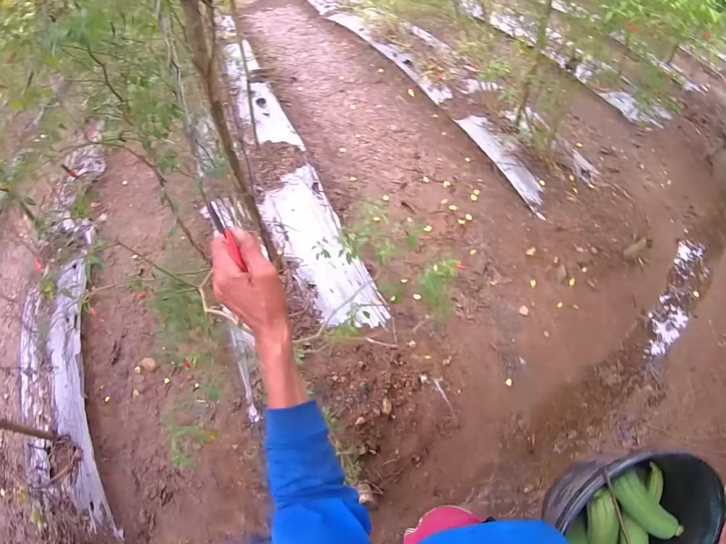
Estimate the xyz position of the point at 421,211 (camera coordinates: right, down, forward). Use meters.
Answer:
(0.292, -0.305, 1.833)

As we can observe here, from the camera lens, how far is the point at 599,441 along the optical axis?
3.835ft

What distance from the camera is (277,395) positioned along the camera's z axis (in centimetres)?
41.4

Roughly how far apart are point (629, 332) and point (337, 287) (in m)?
1.363

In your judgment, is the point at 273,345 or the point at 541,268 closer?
the point at 273,345

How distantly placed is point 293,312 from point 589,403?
49.88 inches

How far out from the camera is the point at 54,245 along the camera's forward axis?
1.780 m

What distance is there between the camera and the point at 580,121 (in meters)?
2.126

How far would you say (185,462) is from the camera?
123.7 cm

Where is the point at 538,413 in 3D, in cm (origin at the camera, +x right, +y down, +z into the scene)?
(67.9, 57.0, 128.2)

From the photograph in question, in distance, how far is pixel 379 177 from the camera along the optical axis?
198.4cm

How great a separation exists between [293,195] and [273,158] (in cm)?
30.8

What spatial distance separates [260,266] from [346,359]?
93.7 centimetres

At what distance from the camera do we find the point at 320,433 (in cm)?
41.5

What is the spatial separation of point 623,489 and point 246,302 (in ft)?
2.194

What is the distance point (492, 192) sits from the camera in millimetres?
1794

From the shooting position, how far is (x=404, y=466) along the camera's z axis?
115.8 centimetres

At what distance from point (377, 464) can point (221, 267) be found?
1003mm

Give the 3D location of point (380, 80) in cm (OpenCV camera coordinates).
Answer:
(11.0, -142.3, 251.2)
